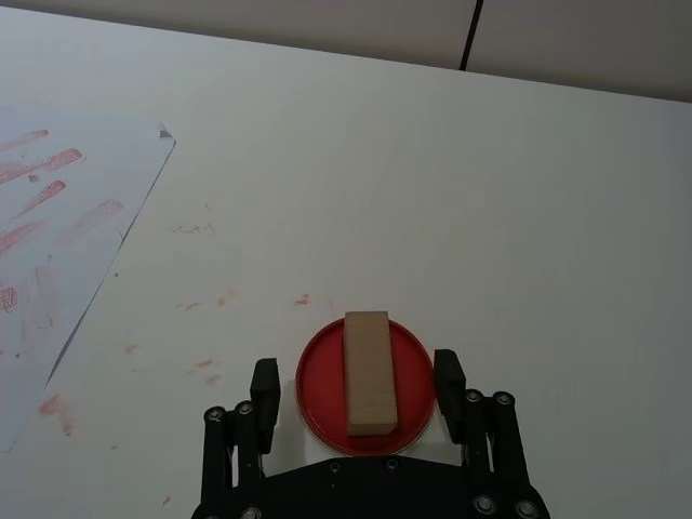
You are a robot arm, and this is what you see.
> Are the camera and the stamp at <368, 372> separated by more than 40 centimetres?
no
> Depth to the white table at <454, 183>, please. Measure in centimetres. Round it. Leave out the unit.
27
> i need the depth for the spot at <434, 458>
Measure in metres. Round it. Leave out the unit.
0.18
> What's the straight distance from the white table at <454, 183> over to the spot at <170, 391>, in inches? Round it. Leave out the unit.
8
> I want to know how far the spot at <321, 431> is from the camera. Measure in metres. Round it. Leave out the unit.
0.18
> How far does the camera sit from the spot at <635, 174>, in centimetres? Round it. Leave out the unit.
28
